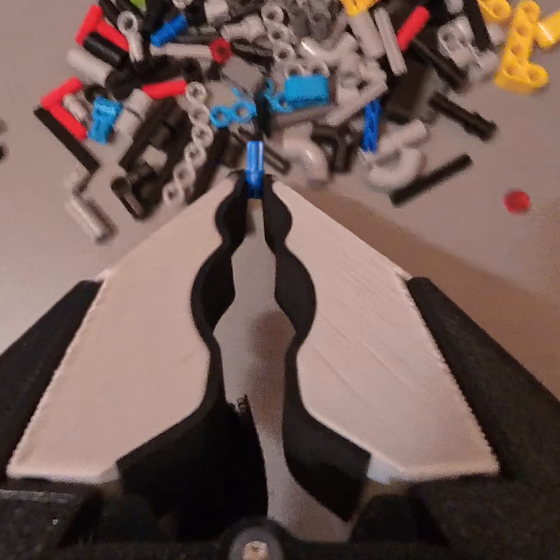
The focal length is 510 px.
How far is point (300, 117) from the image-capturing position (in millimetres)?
174

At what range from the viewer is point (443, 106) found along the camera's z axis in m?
0.172

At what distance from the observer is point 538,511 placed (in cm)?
6.4

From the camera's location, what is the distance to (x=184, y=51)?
17.5cm

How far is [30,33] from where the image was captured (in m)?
0.180

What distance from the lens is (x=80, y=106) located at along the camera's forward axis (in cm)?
17.2

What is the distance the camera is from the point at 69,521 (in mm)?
61

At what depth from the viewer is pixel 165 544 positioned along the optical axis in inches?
2.19

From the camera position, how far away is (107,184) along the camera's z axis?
0.175 metres
